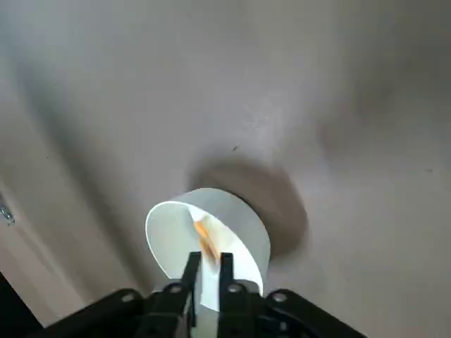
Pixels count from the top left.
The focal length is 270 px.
**Question:** Tell me which way, left or right, the TCP should go for the small round white bowl at (242,218).
**Answer:** right

**Question:** Where is the yellow-orange-handled oil brush at (205,238) left-right relative to the gripper fingers, and how far?
**Answer:** 12 millimetres to the left, more or less.

**Question:** Ignoring left-right and up-down, how far ahead of the fingers along the approach axis is the small round white bowl at (242,218)?
**Answer:** Close to 57 millimetres.

**Question:** Suppose you drive the end effector forward by 50 millimetres. Would you still come up short of the yellow-orange-handled oil brush at (205,238)? True or false?
**Answer:** True

**Question:** On the wrist camera, does the arm need to shift up or down to be pointed dead at the small round white bowl at (242,218)?
**Answer:** Head up to aim at the small round white bowl at (242,218).

